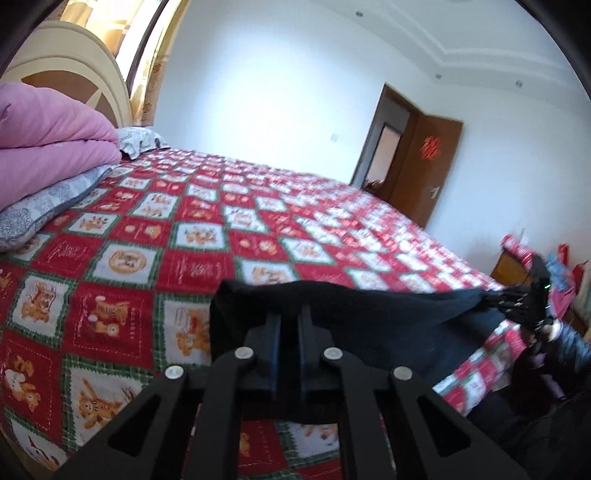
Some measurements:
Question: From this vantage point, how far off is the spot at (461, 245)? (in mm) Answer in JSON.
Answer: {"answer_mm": 2067}

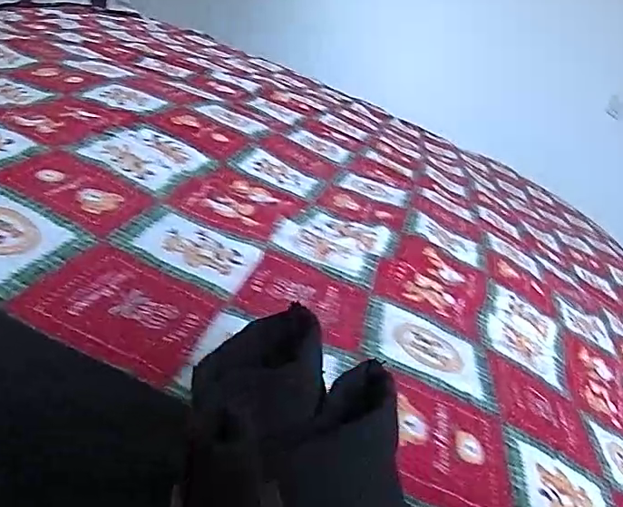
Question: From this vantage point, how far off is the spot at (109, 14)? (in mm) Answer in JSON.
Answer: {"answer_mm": 1259}

